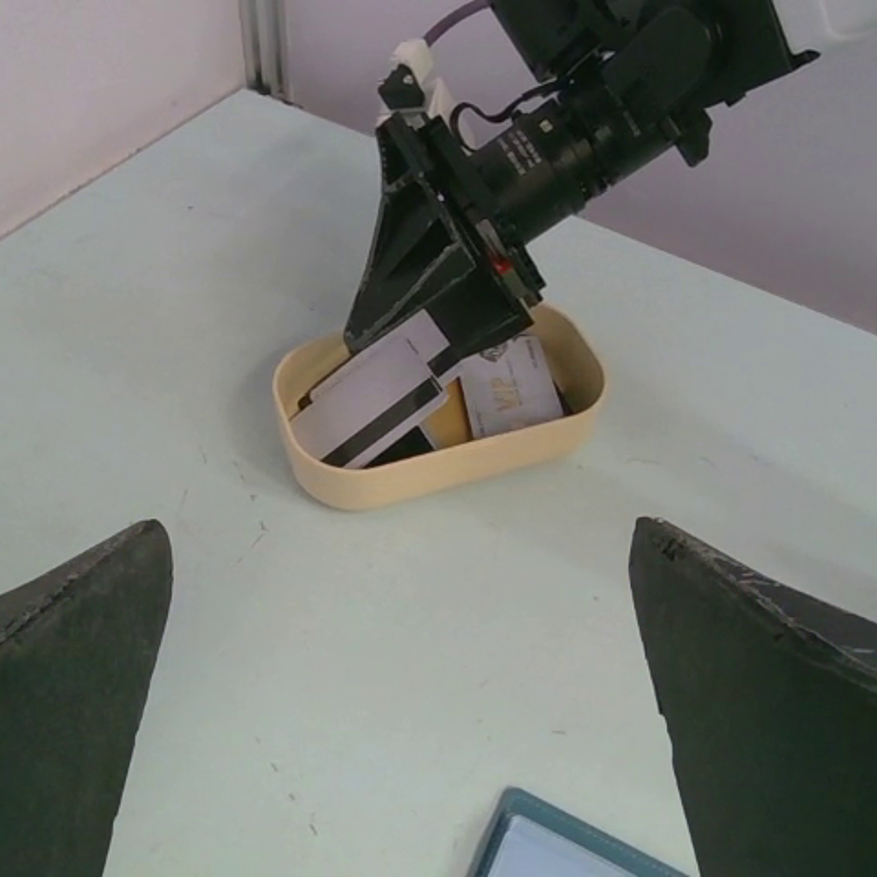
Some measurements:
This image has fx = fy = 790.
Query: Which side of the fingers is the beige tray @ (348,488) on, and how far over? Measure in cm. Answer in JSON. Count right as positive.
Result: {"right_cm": -2.9}
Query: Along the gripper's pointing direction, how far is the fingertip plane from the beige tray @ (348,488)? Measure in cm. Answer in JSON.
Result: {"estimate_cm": 16.4}
